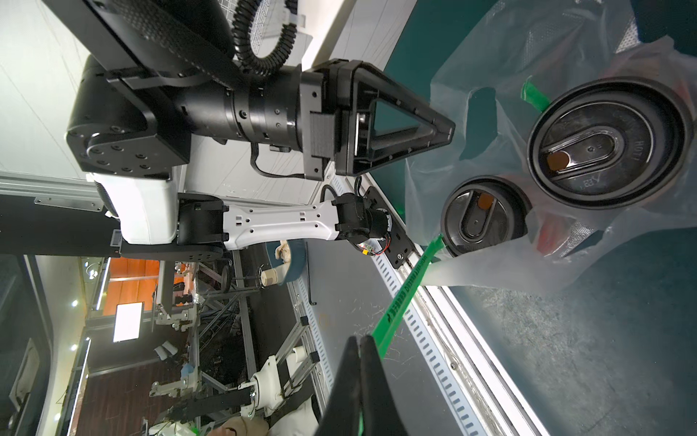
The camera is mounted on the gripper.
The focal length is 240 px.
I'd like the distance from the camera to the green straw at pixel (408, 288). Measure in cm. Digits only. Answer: 15.1
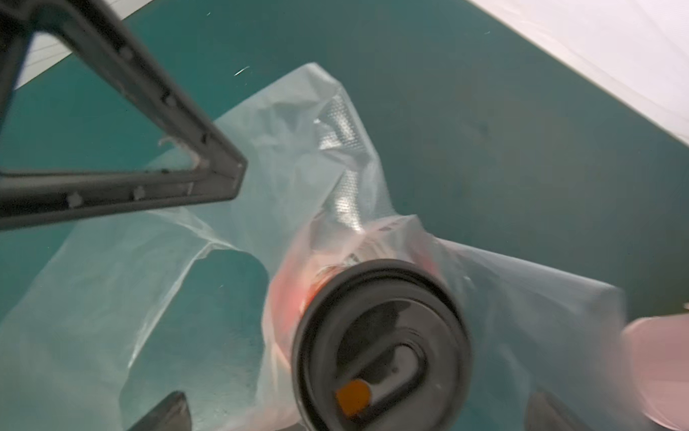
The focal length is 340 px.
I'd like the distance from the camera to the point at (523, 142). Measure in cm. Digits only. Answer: 41.1
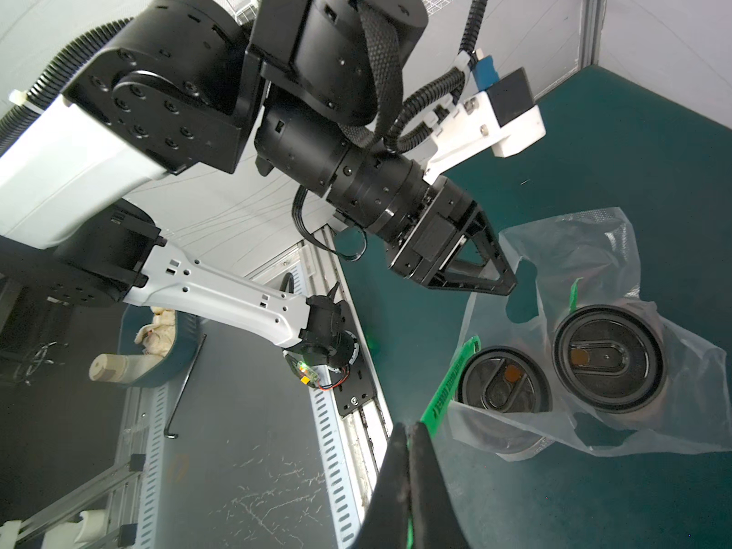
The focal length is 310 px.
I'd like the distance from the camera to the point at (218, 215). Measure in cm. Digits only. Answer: 70.5
